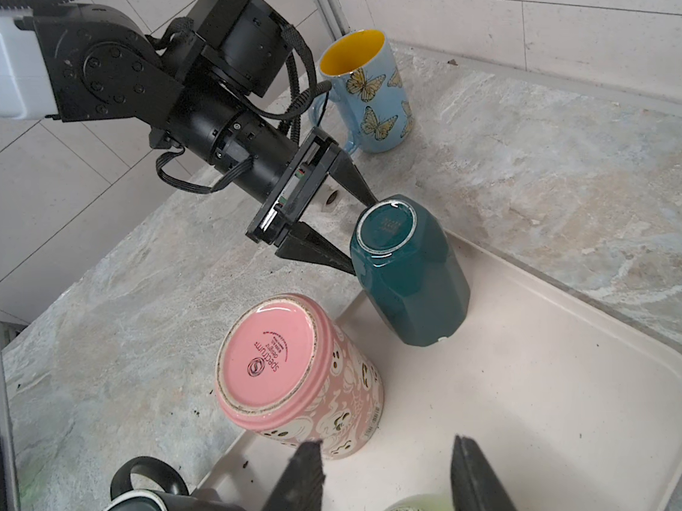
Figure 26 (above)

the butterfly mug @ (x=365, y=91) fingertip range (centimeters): 42
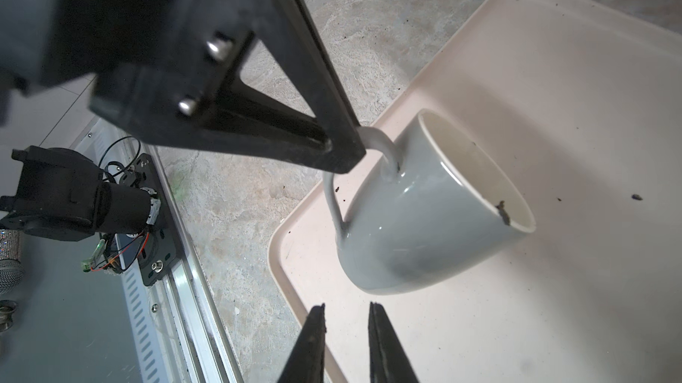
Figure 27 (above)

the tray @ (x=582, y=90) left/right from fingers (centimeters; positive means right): +20
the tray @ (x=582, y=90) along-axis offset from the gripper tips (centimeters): 16
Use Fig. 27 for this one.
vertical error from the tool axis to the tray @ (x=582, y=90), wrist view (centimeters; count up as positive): +5
